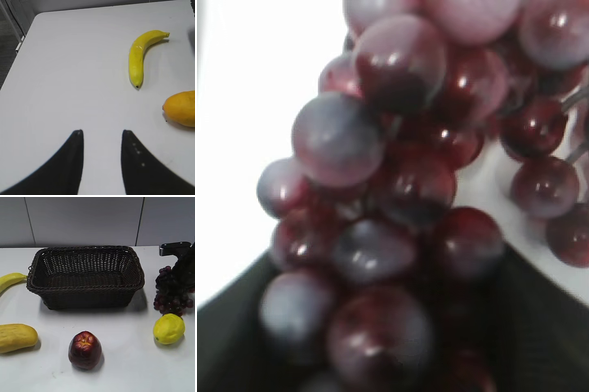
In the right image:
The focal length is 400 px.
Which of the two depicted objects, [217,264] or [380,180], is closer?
[380,180]

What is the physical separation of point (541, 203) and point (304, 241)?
0.225 feet

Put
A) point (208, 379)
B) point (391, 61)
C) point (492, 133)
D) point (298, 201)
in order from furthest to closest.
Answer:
point (492, 133)
point (298, 201)
point (391, 61)
point (208, 379)

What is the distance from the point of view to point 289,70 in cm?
12.8

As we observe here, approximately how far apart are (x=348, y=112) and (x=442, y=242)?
1.45 inches

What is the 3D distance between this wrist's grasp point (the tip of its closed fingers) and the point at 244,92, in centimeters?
7.2

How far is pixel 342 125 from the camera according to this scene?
8.2cm

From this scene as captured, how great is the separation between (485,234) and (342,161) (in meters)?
0.038

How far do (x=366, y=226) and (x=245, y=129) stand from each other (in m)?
0.065

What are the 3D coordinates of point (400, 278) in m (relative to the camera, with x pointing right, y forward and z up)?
(0.002, 0.090, -0.018)

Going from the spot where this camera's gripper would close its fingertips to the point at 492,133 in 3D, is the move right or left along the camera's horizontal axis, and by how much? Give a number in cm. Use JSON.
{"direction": "right", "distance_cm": 3.3}

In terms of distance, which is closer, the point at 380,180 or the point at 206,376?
the point at 206,376

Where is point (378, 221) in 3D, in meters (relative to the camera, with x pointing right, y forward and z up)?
(-0.003, 0.093, -0.006)

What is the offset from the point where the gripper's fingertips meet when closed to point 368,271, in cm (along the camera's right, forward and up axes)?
(-0.4, -3.4, 0.5)

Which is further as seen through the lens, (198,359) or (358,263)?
(358,263)

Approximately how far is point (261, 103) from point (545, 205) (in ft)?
0.309

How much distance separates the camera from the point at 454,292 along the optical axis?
0.096 meters

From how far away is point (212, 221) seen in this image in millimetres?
135

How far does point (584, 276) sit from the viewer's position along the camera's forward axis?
0.431 feet

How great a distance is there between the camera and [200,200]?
13.3 centimetres

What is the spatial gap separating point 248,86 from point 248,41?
14mm

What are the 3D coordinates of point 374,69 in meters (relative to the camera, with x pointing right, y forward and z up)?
(-0.004, 0.082, 0.026)

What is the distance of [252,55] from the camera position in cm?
12.7

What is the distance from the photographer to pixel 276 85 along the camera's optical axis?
129 mm

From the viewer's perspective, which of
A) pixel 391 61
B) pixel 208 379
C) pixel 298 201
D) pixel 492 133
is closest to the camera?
pixel 208 379

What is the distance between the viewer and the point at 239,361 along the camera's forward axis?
68 millimetres
